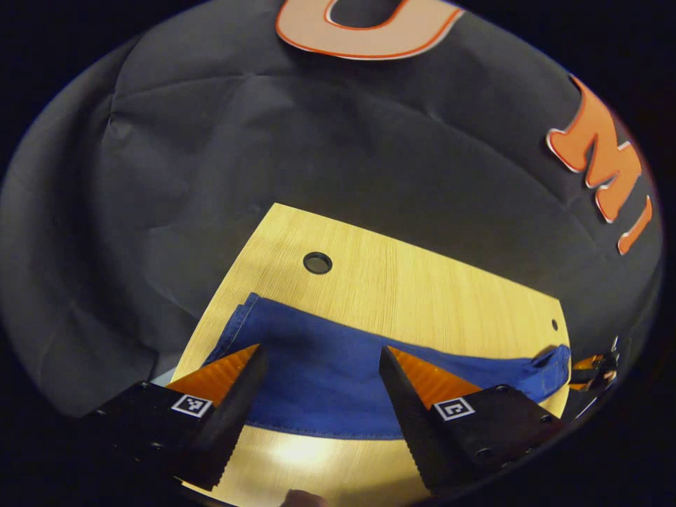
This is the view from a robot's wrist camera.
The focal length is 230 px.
Question: For the spot at pixel (x=372, y=329) and the spot at pixel (x=286, y=340), whose distance to the camera is larger?
Answer: spot at pixel (x=372, y=329)

Question: Not the pixel distance, the real one: how far is the spot at pixel (x=410, y=287) from the spot at pixel (x=243, y=277) (m)? Leave out the unit.
Answer: 0.278

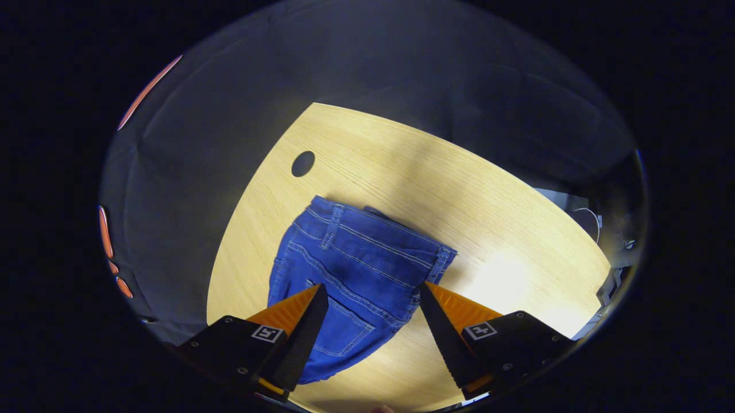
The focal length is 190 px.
Question: For the spot at pixel (x=336, y=237) and the spot at pixel (x=273, y=154), whose distance to the camera is larger?
Answer: spot at pixel (x=273, y=154)

Question: Not the pixel distance, the real one: how far is the spot at pixel (x=410, y=162) from the spot at pixel (x=517, y=202) (m)? Leave out the unit.
Answer: 0.153

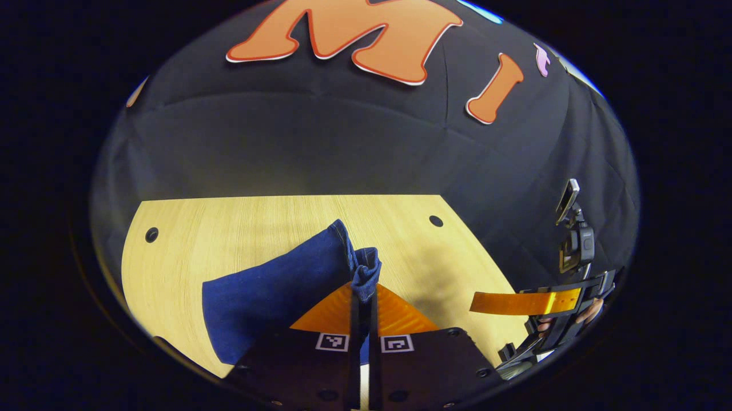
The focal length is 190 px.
Question: For the spot at pixel (x=389, y=316) and the spot at pixel (x=358, y=136), whose distance to the camera is larger?
Answer: spot at pixel (x=358, y=136)

Question: Not the pixel distance, the real one: how far is the spot at pixel (x=389, y=316) from the spot at pixel (x=358, y=136) (m)? Leave out the unit.
Answer: 0.371

